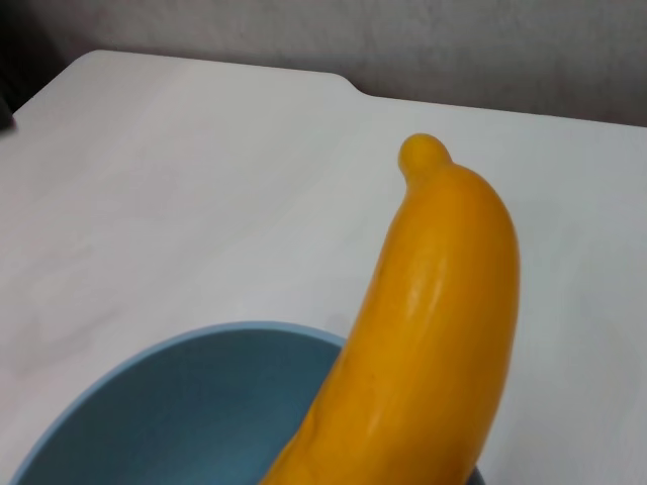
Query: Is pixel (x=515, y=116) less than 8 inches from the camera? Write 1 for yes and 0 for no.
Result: 0
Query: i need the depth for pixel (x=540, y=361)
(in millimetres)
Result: Approximately 294 millimetres.
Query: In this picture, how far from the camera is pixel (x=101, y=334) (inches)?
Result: It's 15.8 inches away.
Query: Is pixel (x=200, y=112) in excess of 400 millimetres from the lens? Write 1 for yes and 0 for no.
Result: 1
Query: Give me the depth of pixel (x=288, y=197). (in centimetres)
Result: Depth: 43.4 centimetres.
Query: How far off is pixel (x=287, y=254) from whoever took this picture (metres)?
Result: The depth is 0.397 metres.
